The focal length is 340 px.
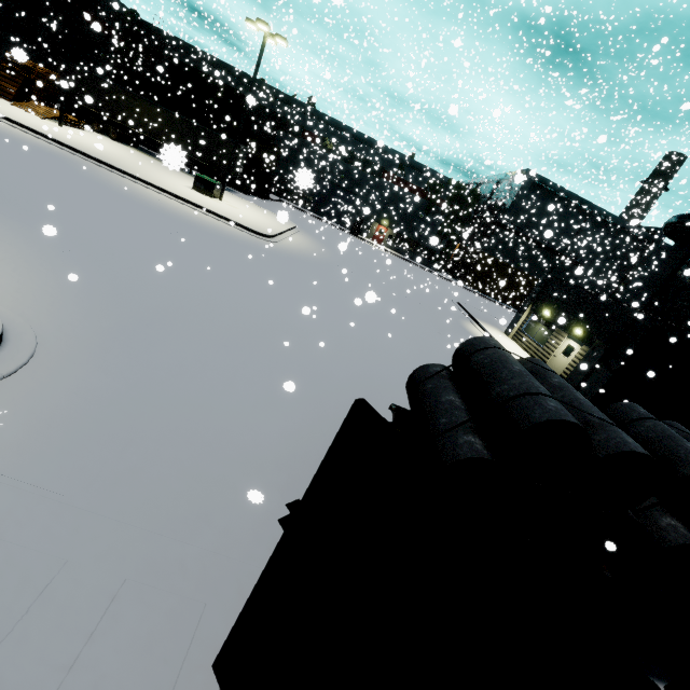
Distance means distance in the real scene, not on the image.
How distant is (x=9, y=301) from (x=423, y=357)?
1176 centimetres

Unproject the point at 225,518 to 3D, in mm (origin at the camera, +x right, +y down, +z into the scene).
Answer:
(-1524, 2214, 4414)

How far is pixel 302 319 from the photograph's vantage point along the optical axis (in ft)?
37.9

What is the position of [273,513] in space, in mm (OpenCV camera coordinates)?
(-989, 2327, 4758)

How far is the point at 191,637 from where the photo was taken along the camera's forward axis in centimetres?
324

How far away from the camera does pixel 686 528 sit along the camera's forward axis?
13.7 ft

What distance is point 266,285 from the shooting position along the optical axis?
1309 centimetres

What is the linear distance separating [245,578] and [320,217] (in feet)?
150

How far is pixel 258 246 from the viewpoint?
704 inches

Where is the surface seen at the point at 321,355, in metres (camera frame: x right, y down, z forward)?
(-0.66, 0.29, 9.80)

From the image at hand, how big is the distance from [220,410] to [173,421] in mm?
837

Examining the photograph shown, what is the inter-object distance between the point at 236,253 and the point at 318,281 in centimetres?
397

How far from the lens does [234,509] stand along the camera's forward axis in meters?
4.57

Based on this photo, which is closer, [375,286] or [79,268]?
[79,268]

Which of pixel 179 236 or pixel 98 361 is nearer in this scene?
pixel 98 361

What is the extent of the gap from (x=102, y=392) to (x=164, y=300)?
12.9ft

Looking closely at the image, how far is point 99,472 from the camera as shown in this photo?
13.9 feet

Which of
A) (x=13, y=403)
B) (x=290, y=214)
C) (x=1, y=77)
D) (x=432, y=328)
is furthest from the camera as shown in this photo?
(x=290, y=214)

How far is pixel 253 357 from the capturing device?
8133 millimetres

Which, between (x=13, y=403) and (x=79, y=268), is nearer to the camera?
(x=13, y=403)

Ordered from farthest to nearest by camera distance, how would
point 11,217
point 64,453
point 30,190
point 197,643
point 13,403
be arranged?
point 30,190 → point 11,217 → point 13,403 → point 64,453 → point 197,643

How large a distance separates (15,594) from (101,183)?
17719mm

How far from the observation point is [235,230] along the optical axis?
1891 centimetres
